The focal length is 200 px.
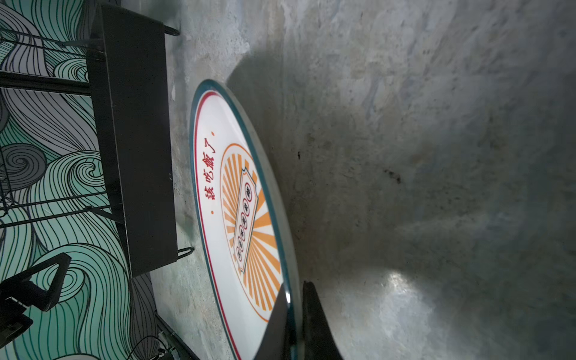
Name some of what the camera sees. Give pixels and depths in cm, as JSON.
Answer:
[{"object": "orange sunburst", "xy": [240, 203], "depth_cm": 16.9}]

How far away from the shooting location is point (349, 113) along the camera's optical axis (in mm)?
105

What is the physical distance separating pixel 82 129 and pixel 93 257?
385mm

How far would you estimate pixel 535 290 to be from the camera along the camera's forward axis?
67 mm

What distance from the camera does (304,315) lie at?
0.074 meters

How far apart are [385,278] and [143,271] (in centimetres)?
28.6

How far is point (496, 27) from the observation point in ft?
0.215

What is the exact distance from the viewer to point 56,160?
0.607 metres

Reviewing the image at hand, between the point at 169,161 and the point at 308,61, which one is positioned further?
the point at 169,161

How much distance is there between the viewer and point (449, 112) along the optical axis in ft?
0.252

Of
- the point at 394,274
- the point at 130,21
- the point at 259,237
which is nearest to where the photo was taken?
the point at 394,274

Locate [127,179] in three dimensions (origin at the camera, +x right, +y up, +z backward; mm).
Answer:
(-182, -3, -218)

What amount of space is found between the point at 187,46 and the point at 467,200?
284mm

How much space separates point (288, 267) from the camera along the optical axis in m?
0.071

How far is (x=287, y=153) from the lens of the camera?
14.0 centimetres

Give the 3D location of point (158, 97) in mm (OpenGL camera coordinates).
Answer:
(-151, 82, -223)

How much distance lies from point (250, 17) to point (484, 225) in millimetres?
179
